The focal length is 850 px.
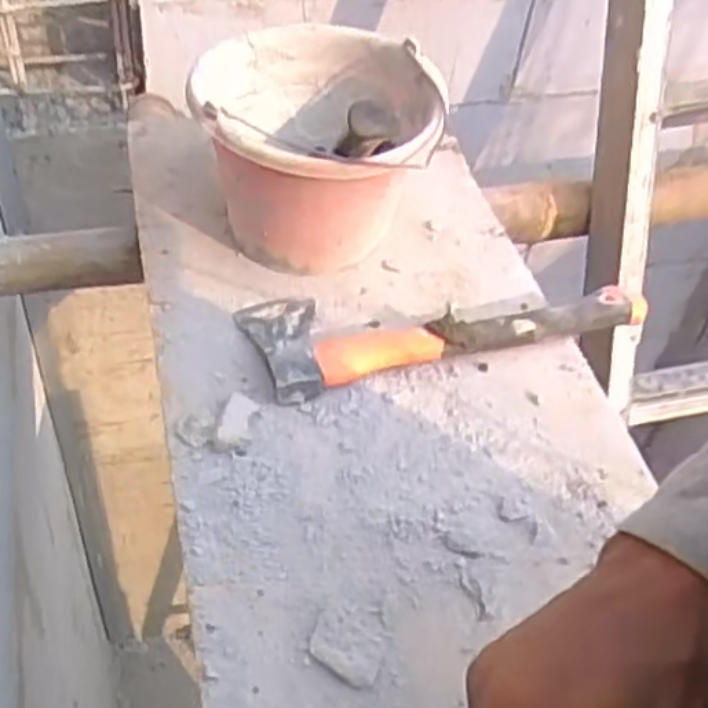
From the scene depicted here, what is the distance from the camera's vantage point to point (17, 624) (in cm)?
98.1

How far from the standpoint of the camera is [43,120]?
1.40 m

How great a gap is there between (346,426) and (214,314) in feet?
0.61

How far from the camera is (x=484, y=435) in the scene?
2.370 feet

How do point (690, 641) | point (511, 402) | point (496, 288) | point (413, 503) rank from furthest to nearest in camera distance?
point (496, 288) > point (511, 402) > point (413, 503) > point (690, 641)

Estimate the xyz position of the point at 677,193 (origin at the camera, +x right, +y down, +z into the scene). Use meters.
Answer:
(0.399, -0.198, 1.164)

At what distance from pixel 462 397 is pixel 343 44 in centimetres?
38.7

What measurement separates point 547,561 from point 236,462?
0.812 ft

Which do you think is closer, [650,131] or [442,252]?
[442,252]

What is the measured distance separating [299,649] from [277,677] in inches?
0.98

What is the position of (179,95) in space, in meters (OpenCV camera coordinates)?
(-0.292, -0.423, 1.402)

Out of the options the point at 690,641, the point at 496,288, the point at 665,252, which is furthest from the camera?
the point at 665,252

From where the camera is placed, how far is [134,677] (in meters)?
2.42

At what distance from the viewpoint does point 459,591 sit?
613mm

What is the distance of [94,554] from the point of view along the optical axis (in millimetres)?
2153

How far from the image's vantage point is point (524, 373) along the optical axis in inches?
30.33

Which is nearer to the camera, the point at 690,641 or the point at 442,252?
the point at 690,641

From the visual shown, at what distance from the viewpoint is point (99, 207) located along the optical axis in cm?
145.1

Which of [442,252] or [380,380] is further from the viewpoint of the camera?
[442,252]

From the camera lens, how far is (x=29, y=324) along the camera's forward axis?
1563 millimetres

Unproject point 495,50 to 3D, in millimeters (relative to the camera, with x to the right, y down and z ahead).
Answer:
(210, -470, 1413)

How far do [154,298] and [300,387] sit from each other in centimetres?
19.6

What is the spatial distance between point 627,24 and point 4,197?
94.4 centimetres
